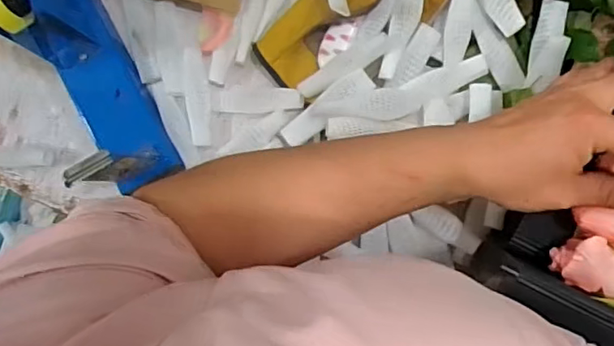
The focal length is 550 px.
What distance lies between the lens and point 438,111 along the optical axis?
0.46 m

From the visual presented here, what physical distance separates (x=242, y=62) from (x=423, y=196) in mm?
259

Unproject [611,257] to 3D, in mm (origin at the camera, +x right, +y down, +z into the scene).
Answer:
(181, 50, 318)

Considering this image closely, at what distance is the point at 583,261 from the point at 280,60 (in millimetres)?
305

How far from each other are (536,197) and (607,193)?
4.3 cm

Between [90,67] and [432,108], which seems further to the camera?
[90,67]

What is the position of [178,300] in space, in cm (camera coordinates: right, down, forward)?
(-5.2, 5.2, 22.5)

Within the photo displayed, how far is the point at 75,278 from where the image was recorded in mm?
216

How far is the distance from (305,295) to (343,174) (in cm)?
11.5

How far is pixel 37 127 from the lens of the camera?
22.66 inches

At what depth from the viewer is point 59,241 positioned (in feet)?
0.84

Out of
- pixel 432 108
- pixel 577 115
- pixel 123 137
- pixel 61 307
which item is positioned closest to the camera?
pixel 61 307

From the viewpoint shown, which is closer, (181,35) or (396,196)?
(396,196)

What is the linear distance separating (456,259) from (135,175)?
0.963 ft

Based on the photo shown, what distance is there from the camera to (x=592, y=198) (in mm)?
319

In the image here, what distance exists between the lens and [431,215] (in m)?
0.47

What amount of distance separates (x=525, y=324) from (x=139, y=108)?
1.333 feet

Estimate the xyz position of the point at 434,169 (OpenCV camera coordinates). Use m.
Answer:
(0.075, -0.002, 0.321)

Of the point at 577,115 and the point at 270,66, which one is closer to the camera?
the point at 577,115

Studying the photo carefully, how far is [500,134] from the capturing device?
1.031ft

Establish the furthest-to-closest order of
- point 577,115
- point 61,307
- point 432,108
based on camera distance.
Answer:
point 432,108 → point 577,115 → point 61,307

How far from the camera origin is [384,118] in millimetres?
470

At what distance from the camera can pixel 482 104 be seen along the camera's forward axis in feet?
1.50
